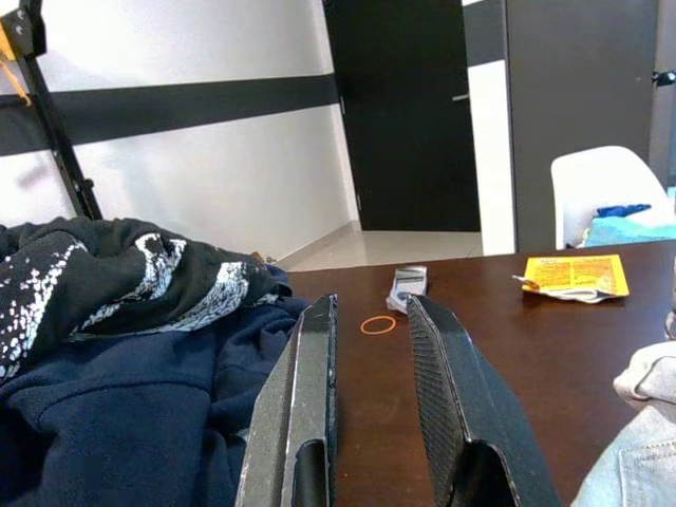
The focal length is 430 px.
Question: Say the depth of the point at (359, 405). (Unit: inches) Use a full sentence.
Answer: The range from the camera to the point at (359, 405) is 15.2 in.

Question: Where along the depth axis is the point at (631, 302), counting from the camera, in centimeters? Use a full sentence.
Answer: Seen from the camera, the point at (631, 302) lies at a depth of 46.8 cm.

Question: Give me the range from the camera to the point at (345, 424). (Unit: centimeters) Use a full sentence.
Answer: The estimated depth of the point at (345, 424) from the camera is 36.9 cm.

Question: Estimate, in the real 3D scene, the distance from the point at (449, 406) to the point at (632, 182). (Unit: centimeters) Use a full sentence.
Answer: Taking depth into account, the point at (449, 406) and the point at (632, 182) are 137.2 cm apart.

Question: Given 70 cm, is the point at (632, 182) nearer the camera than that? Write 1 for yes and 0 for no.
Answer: 0

